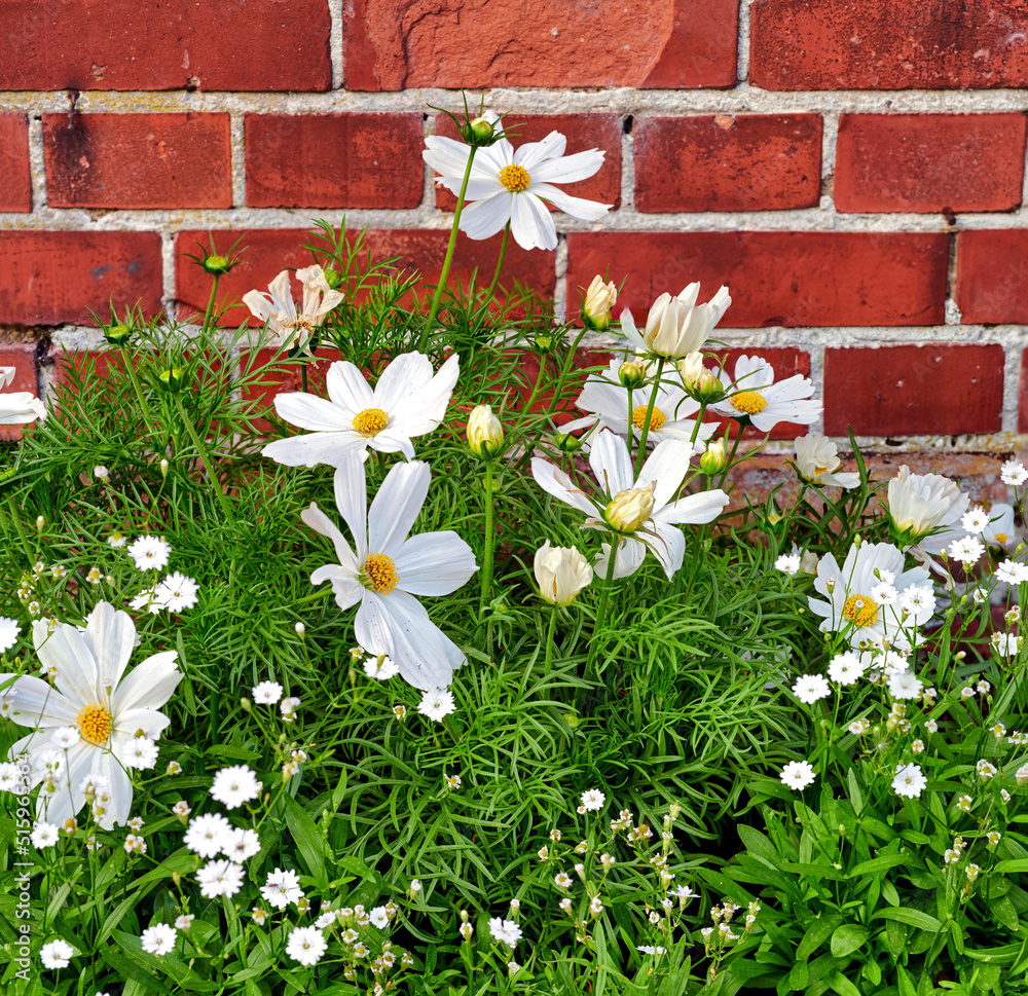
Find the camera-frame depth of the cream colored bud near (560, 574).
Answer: approx. 22 in
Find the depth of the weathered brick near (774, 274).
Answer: approx. 30 in
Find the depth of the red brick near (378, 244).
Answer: approx. 30 in
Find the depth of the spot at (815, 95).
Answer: approx. 30 in
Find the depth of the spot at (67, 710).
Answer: approx. 21 in
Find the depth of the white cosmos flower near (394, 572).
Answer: approx. 22 in
